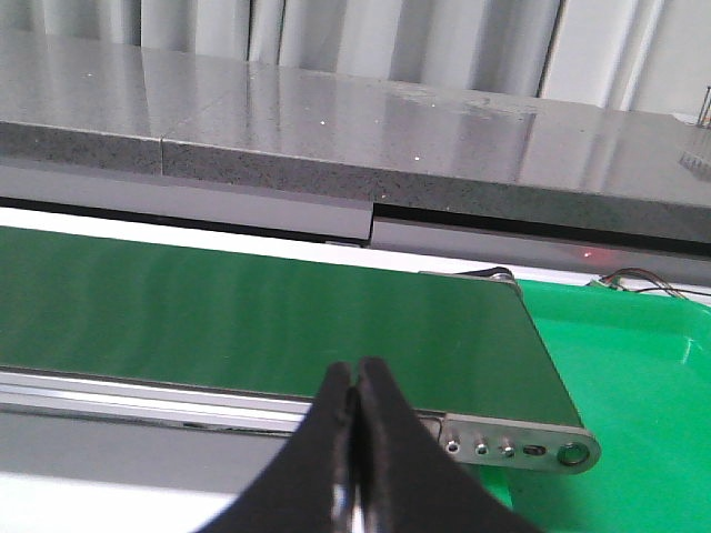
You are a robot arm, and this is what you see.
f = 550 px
[request] The surface at x=64, y=180 to the surface at x=469, y=324, how far? Give it in centimeters.
[reply] 45.8
[request] How far into the scene is the surface at x=361, y=422, counting from the camera? Give it in centimeters.
[reply] 8.9
[request] What's the range from the camera to the surface at x=469, y=324? Give it in centimeters.
[reply] 35.7
[request] Which is the closer of the two, the surface at x=431, y=48 or the surface at x=64, y=180?
[reply] surface at x=64, y=180
